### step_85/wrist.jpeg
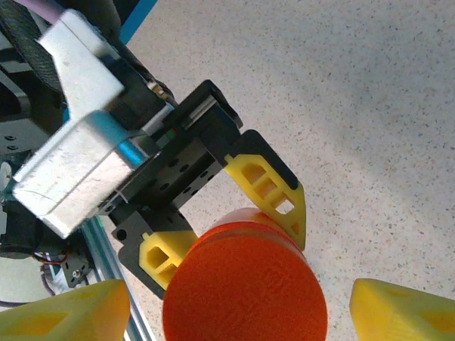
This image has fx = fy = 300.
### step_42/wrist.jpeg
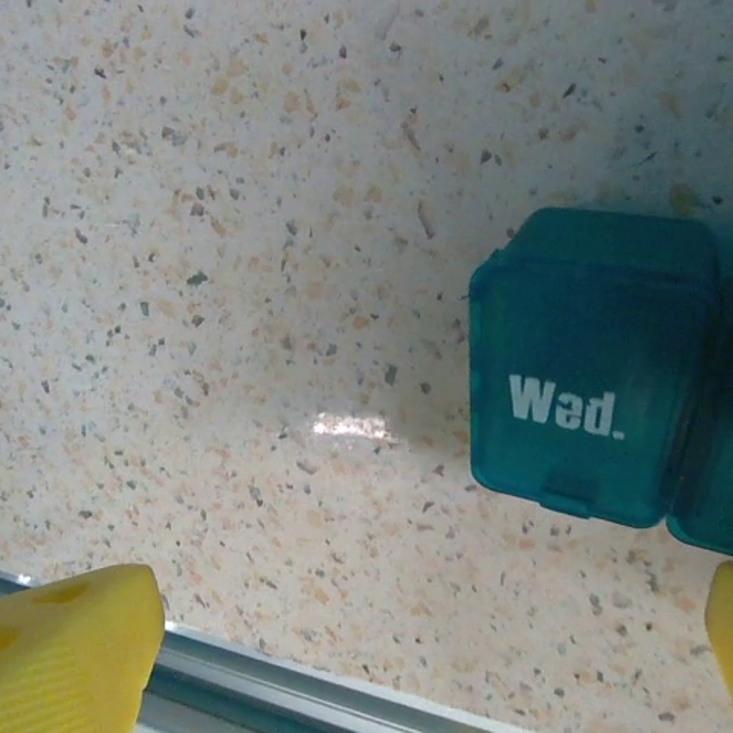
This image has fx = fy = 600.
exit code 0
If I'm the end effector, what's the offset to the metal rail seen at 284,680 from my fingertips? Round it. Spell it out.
left one inch; down three inches; forward one inch
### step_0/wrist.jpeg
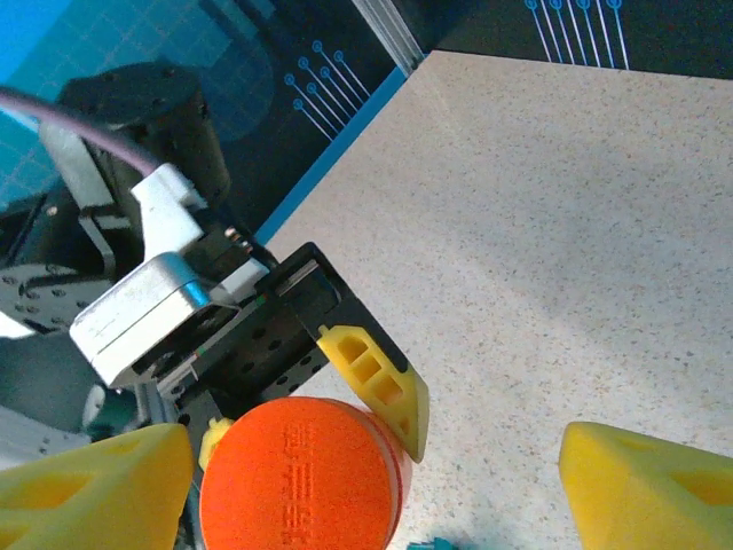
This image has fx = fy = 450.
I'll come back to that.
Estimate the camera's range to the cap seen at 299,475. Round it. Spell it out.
four inches
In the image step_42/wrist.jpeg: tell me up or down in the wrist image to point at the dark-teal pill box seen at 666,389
up
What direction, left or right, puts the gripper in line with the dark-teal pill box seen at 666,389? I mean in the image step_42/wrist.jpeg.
right
